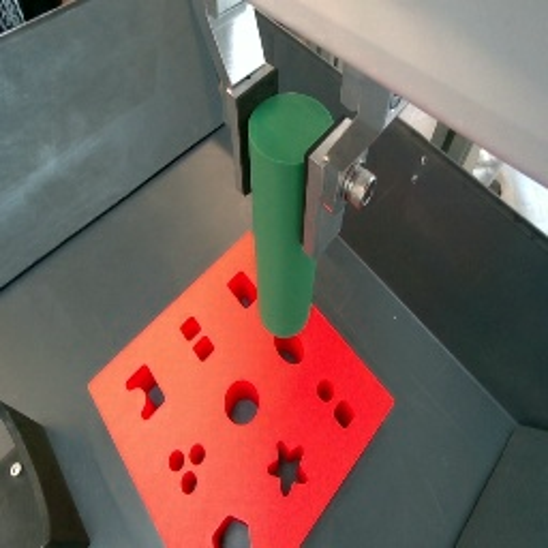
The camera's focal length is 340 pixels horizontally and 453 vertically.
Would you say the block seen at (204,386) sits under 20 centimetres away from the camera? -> no
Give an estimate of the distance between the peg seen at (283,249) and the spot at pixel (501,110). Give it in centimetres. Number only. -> 9.1
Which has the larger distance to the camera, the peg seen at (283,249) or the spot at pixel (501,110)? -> peg seen at (283,249)
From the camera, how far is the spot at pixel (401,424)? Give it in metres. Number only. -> 0.382
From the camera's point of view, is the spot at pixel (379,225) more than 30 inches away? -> no
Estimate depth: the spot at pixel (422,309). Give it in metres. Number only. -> 0.426
